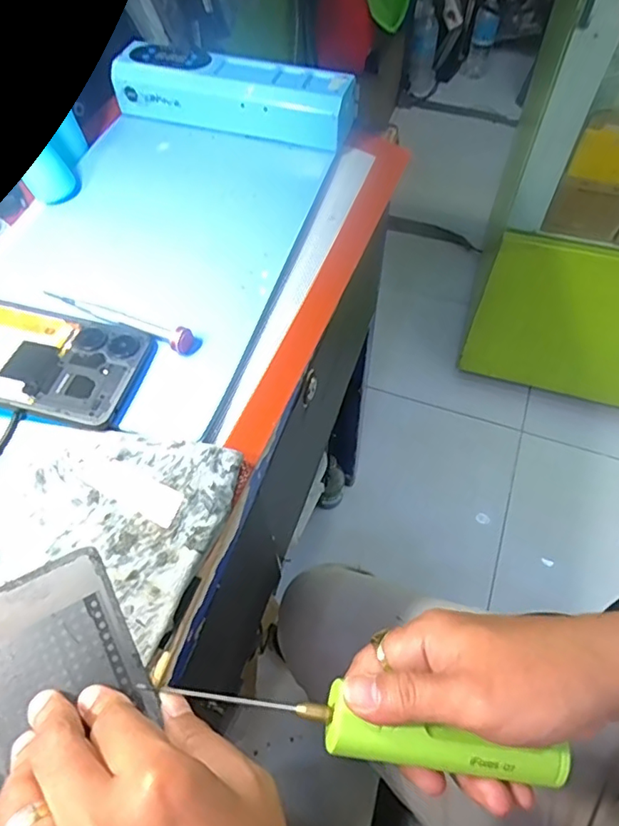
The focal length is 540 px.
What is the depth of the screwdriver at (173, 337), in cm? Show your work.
Edges: (44, 291), (190, 354)
Physical size across the view ≈ 10.9 cm
Apparent size = √((190 − 44)² + (354 − 291)²) = 159 px
Depth = focal length × physical size ÷ apparent size = 540 × 10.9 ÷ 159 = 37.0 cm
